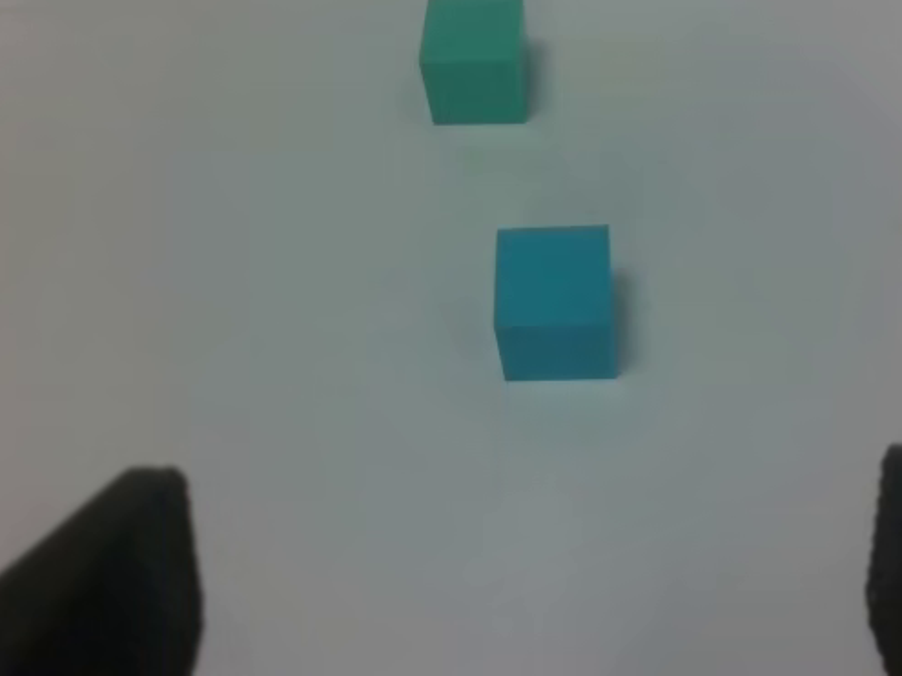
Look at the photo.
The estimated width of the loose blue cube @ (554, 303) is 4 cm.
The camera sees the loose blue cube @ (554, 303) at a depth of 35 cm.
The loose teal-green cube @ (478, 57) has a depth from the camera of 42 cm.
